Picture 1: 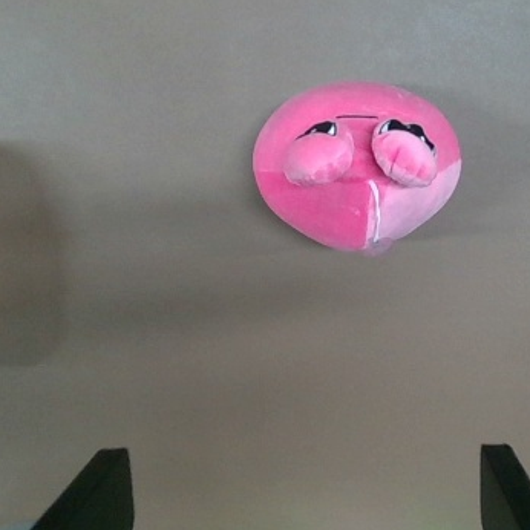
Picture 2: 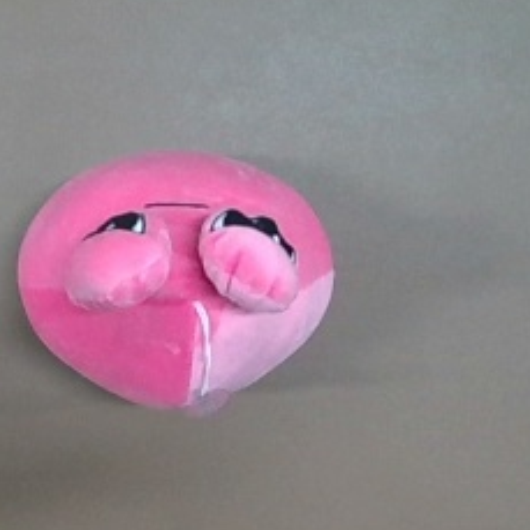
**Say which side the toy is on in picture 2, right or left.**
left

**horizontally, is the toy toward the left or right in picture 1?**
right

